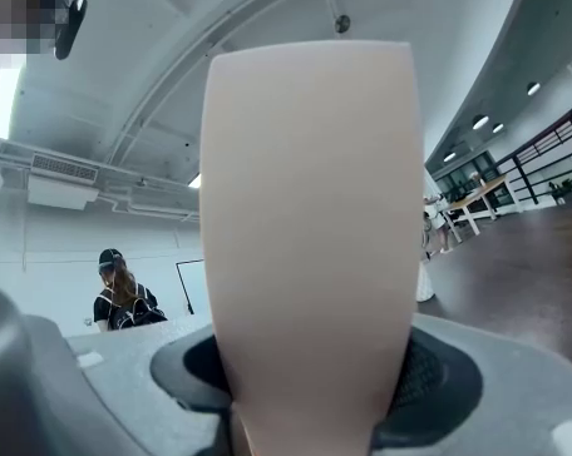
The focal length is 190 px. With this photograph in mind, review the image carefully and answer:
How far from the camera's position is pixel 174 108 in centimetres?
237.3

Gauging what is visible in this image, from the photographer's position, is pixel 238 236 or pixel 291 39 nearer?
pixel 238 236

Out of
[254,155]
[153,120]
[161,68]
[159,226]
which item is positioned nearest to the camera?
[254,155]

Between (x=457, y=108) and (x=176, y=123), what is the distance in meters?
4.943

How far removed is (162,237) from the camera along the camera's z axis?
3.565 m

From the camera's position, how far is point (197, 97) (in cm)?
236.2

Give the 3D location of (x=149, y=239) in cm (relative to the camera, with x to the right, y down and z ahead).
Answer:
(-260.5, 25.5, 331.9)

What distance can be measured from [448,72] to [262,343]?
13.716 feet

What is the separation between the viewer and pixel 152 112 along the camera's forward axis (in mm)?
2051

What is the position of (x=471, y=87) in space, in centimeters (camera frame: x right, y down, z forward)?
(281.1, -218.8, 164.6)

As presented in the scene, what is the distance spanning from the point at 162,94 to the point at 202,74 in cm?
59.8

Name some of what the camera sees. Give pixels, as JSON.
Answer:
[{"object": "folder", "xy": [314, 243]}]

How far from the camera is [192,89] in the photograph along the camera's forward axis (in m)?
2.214

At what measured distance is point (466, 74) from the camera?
158.2 centimetres

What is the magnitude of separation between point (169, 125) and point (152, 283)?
2.642 m

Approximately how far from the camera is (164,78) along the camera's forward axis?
1.642 m

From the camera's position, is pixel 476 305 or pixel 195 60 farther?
pixel 195 60

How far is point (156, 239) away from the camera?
134.77 inches
